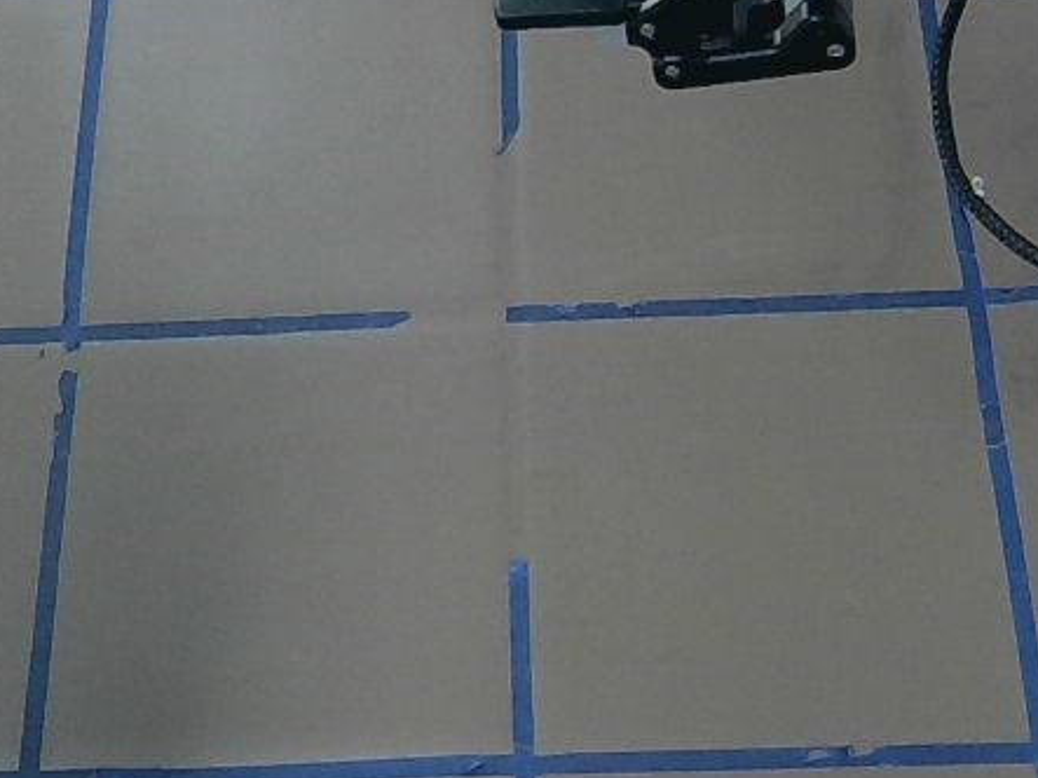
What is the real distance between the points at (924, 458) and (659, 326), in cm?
15.2
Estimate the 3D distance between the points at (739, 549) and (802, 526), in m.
0.034
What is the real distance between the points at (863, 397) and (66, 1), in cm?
52.3
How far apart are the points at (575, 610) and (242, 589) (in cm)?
16.9
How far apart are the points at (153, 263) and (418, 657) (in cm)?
26.9
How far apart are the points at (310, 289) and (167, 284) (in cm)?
7.9
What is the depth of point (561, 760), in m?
0.783
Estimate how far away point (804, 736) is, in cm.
78.5
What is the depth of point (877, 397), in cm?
85.8
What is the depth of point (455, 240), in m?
0.905
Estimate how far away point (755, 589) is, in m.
0.816
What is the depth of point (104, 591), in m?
0.832
